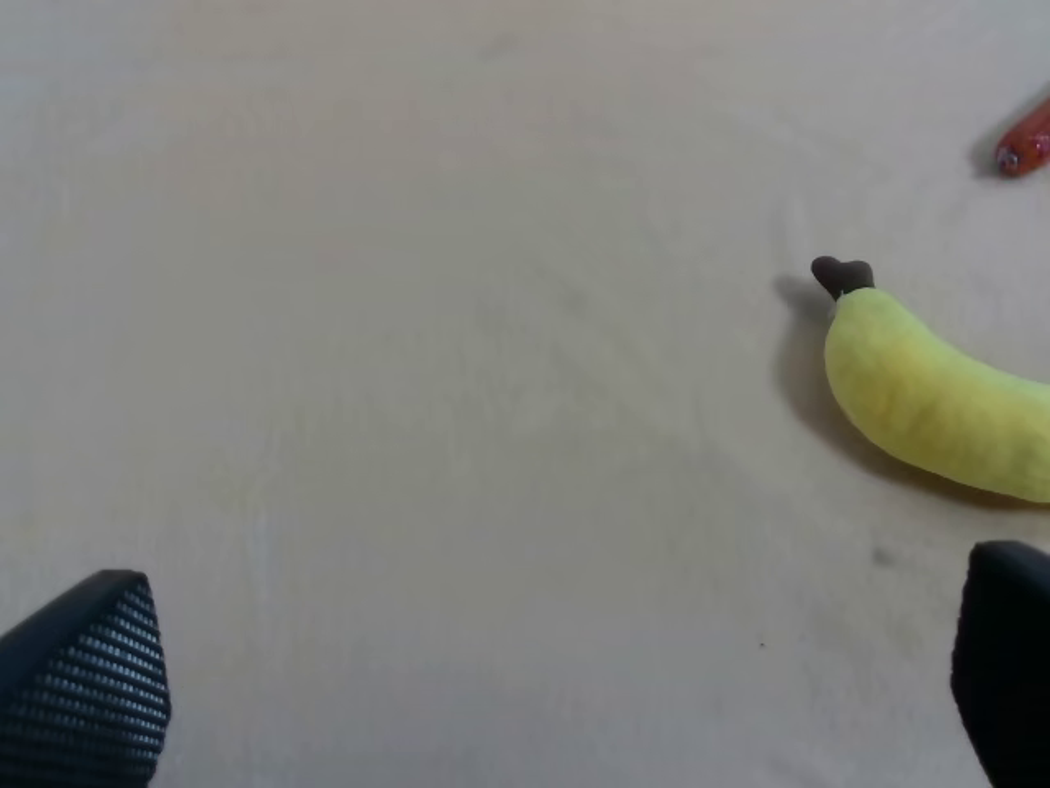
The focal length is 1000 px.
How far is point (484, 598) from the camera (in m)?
0.382
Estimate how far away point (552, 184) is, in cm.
51.2
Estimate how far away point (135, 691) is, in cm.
11.4
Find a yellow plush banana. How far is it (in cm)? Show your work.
Pixel: (927, 394)
Edge pixels: (884, 452), (954, 346)
Apparent size = sqrt((954 - 884)^2 + (452 - 346)^2) = 127 px
True size ≈ 5.0 cm
Distance from the camera = focal length * true size / apparent size = 1000 * 5.0 / 127 = 39.4 cm
